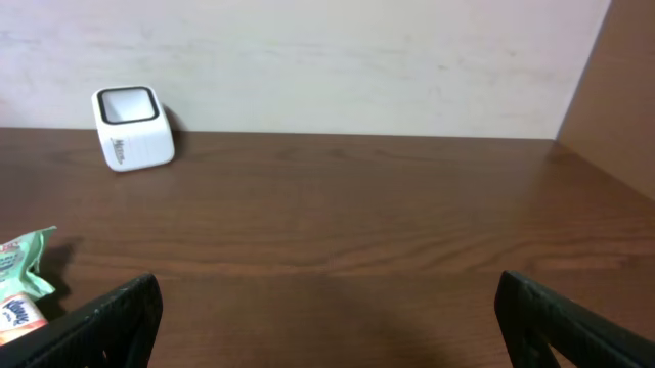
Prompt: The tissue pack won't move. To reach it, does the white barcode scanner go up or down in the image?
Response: Down

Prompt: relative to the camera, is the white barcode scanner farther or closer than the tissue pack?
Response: Farther

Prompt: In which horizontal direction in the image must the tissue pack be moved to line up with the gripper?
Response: Right

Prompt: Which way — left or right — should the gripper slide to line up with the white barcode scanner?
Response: Left

